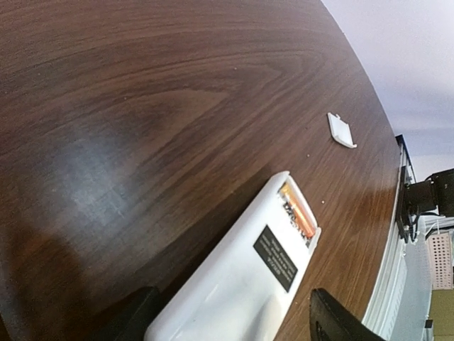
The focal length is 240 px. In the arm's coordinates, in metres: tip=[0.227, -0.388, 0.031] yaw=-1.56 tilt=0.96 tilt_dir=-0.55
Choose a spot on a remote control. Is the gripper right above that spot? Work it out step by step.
Remote control: at (241, 285)
Where the gripper would land: (235, 301)
Offset right in the picture: about 0.004 m
Offset up in the picture: about 0.007 m
Picture right, in the arm's axes = (cos(yaw), sin(yaw)) = (cos(-1.56), sin(-1.56)) = (0.011, -1.000)
Picture up, in the arm's axes = (-sin(yaw), cos(yaw)) = (1.000, 0.011)
Move = offset right * picture right + offset up * picture up = 0.004 * (0.011, -1.000) + 0.007 * (1.000, 0.011) = (0.007, -0.004) m
Target = tip + move = (0.227, -0.388) + (0.007, -0.004) = (0.234, -0.392) m
Length of the move = sqrt(0.007^2 + (-0.004)^2) = 0.008 m
Lined up (within 0.02 m)? 0.008 < 0.02, so yes
